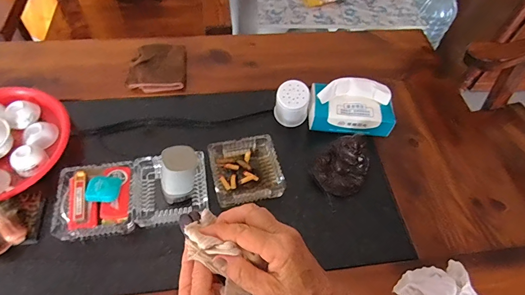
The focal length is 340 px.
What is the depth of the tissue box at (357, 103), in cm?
67.9
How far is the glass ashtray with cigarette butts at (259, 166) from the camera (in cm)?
62.3
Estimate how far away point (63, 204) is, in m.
0.537
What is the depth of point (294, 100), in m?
0.653
